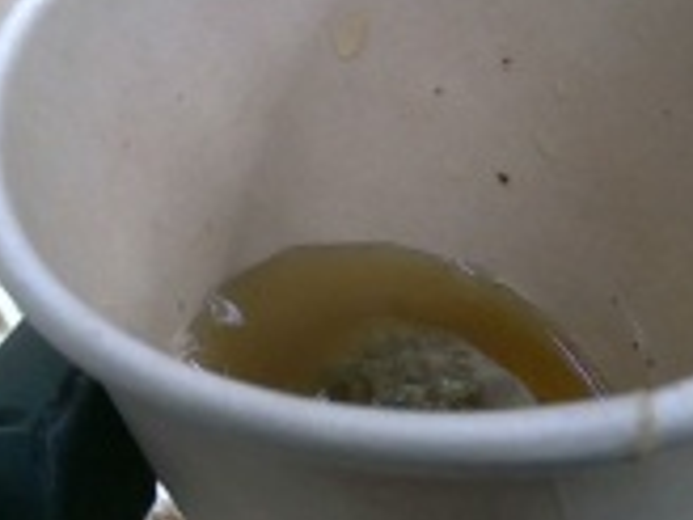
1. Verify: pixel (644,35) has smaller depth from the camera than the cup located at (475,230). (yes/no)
yes
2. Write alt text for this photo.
A blurry close-up looks down into a pale cup with a little amber liquid at the bottom.
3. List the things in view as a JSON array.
["paper cup", "amber liquid", "tea bag", "dark specks", "dark object"]
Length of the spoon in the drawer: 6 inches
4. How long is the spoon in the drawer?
The spoon in the drawer is 6 inches long.
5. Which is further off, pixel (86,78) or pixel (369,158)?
pixel (369,158)
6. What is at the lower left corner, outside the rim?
A dark, greenish-black object
